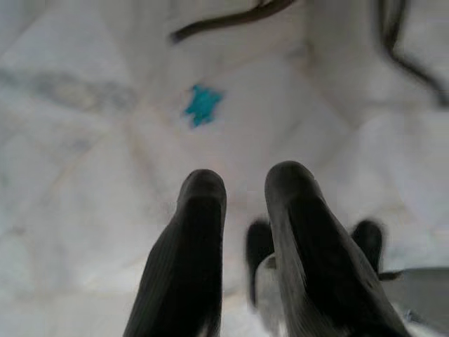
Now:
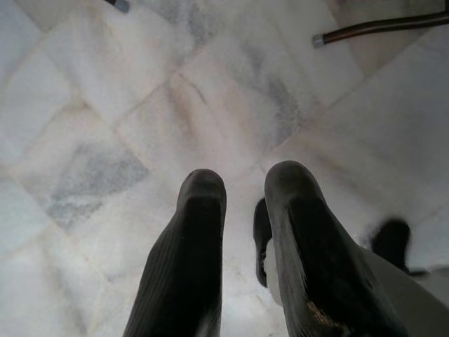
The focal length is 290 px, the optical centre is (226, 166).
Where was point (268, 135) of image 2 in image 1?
hidden
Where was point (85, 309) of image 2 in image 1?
out of view
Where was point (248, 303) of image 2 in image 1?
out of view
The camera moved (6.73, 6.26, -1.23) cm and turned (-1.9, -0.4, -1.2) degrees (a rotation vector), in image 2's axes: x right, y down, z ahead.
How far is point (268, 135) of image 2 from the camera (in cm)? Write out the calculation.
Same point in image 1: hidden, so can't triangulate
Depth by eye ≈ 64.9 cm
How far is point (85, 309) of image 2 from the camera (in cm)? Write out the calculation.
Same point in image 1: out of view, so can't triangulate
Depth by eye ≈ 69.5 cm
